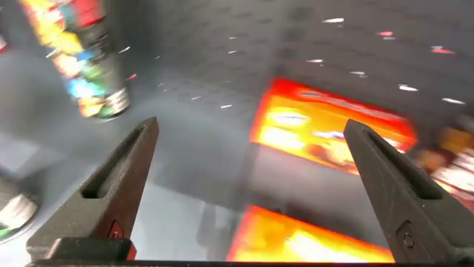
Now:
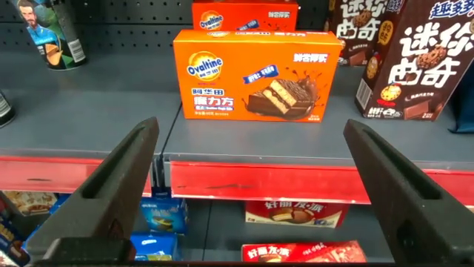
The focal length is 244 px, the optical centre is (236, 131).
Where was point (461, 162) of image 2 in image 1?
out of view
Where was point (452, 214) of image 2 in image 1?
on the gripper
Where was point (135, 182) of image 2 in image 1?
on the gripper
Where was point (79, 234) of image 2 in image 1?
on the gripper
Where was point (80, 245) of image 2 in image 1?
on the gripper
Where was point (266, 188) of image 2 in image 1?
out of view
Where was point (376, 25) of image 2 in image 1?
out of view
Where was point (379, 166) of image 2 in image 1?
on the gripper
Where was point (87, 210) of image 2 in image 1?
on the gripper
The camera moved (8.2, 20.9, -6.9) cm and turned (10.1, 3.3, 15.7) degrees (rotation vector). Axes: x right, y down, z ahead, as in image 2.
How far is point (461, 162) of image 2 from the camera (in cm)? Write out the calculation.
Match in image 1: out of view, so can't triangulate
Estimated depth ~ 24.5 cm
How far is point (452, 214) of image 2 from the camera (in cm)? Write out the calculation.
Match in image 1: it moves with the camera, so can't triangulate
Estimated depth ~ 6.9 cm
